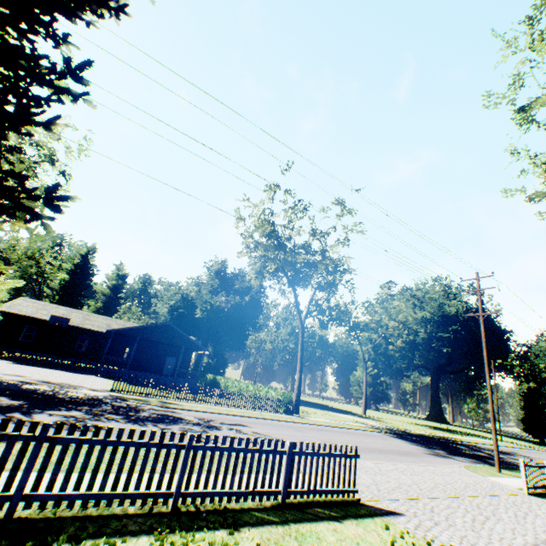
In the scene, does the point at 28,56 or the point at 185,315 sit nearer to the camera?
the point at 28,56

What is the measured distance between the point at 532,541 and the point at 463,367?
76322mm

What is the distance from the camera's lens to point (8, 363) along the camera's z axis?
24.0 metres

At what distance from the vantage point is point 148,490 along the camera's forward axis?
514 centimetres

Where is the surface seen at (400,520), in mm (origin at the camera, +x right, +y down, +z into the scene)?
(3097, 6018, 6629)

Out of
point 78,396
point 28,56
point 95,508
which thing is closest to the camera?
point 95,508

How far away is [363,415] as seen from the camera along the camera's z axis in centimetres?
4472

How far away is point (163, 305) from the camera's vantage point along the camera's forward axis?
51969 mm

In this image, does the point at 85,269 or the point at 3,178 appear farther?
the point at 85,269

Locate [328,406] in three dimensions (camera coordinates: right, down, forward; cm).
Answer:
(1037, 2477, 5066)

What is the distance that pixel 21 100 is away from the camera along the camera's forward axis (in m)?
5.10

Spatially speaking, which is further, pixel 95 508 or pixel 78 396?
pixel 78 396

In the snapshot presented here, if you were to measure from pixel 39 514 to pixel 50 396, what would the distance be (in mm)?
11789

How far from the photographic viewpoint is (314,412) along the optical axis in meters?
31.8

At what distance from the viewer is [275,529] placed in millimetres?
5203

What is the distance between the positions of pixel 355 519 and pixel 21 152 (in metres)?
9.65

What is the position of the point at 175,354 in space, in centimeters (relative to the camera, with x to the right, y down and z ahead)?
(-1276, 1064, 3566)

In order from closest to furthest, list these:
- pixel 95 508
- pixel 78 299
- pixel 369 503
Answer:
1. pixel 95 508
2. pixel 369 503
3. pixel 78 299

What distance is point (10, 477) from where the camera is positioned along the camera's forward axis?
4.29 m

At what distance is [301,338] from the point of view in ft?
96.3

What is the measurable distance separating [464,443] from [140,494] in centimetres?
3596

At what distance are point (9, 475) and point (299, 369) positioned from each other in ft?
84.3

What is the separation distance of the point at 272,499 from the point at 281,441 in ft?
3.86
